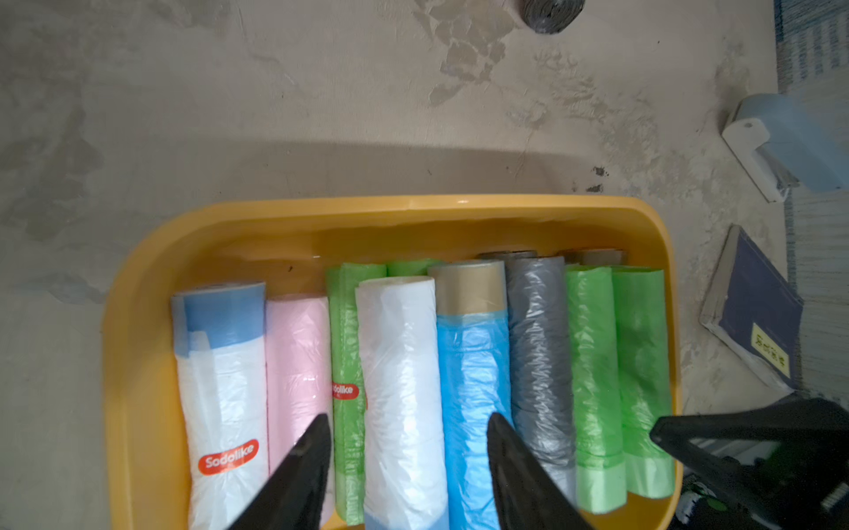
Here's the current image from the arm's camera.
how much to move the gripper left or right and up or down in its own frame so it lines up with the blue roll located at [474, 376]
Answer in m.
right 0.03 m, then down 0.04 m

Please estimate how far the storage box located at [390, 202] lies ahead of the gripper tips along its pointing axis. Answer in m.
approximately 0.09 m

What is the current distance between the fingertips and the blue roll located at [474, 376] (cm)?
approximately 8 cm

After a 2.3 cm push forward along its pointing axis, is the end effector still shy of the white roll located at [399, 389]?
yes

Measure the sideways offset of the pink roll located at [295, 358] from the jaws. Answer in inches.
left 3 in

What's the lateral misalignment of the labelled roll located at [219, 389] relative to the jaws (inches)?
left 4 in

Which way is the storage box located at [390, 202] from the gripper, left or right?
left

